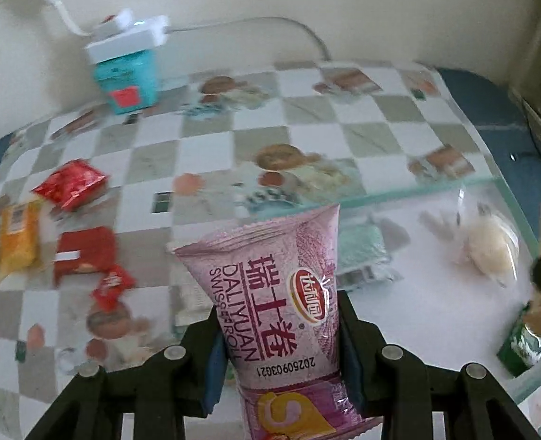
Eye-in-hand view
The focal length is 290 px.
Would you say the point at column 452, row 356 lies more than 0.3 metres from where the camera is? no
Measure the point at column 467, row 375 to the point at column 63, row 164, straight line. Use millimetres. roughly 457 millimetres
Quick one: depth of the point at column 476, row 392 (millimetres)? Approximately 53 millimetres.
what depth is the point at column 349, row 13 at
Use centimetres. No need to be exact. It's about 35 centimetres away.
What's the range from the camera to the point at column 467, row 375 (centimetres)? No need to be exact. Roughly 6 centimetres.
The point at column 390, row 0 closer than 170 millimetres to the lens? no
